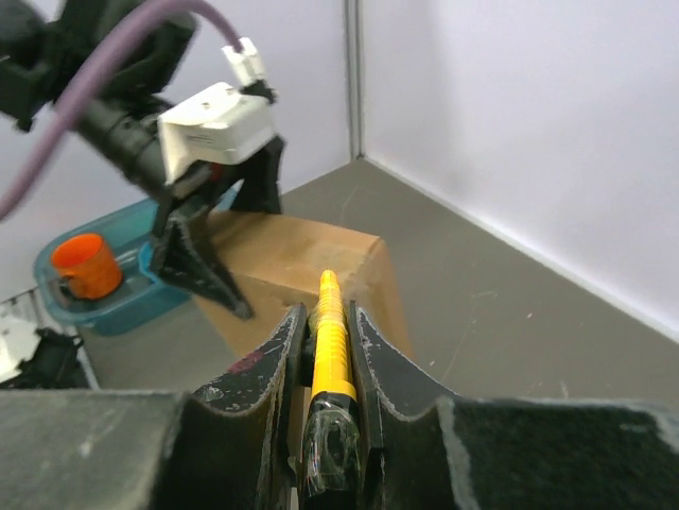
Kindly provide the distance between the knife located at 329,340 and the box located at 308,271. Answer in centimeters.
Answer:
17.3 centimeters
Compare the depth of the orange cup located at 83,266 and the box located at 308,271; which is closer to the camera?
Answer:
The box
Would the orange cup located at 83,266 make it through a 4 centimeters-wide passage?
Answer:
Nope
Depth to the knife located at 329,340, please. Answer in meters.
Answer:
0.112 meters
